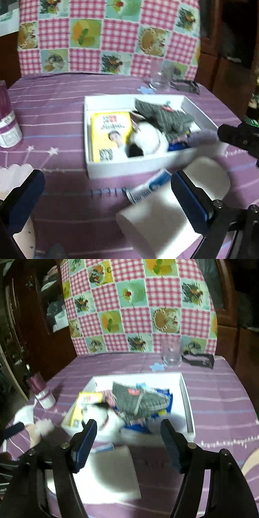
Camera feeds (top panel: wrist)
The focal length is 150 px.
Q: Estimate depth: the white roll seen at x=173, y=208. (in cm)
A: 12.9 centimeters
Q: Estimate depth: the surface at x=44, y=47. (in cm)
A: 46.4 centimeters
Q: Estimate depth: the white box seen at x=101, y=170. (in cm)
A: 20.5 centimeters
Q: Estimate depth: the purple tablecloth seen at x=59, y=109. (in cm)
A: 36.0 centimeters
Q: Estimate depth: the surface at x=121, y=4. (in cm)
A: 38.2 centimeters
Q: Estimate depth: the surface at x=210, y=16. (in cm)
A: 46.6 centimeters
